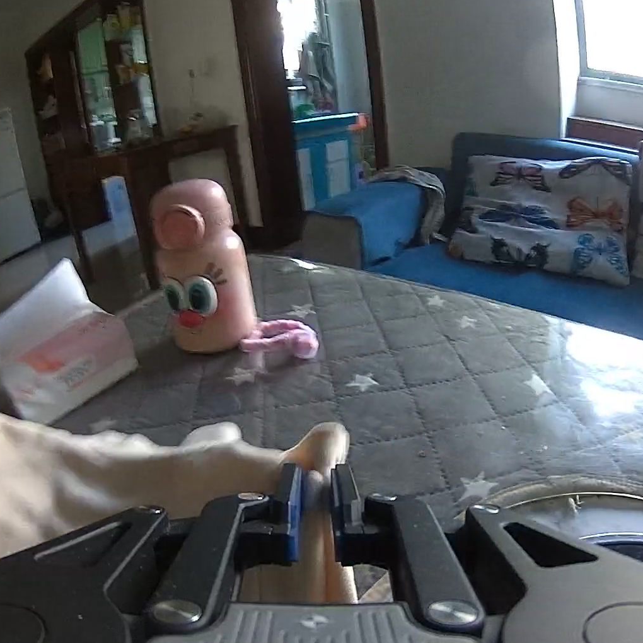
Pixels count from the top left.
[request] Suppose the picture is shown in a mirror. Does the pink bottle located at column 200, row 256 then appear on the left?
[reply] No.
[request] To drag the pink bottle located at column 200, row 256 toward the middle of the image, which side of it do you hold, right or left?
[reply] Right.
[request] If this photo were flipped left to right, which half would the part of the garment located at column 24, row 484 appear in, left or right?
[reply] Right.
